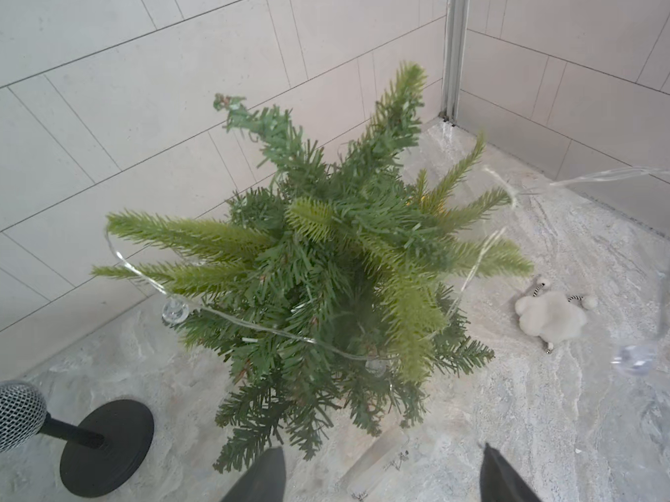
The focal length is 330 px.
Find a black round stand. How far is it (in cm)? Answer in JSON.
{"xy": [110, 441], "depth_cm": 44.0}
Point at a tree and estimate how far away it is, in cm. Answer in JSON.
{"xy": [334, 251], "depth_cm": 22.8}
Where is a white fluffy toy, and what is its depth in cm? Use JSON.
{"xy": [552, 319], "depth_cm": 48.3}
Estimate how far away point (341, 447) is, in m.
0.429
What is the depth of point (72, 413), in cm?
47.9
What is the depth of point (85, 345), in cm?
53.7
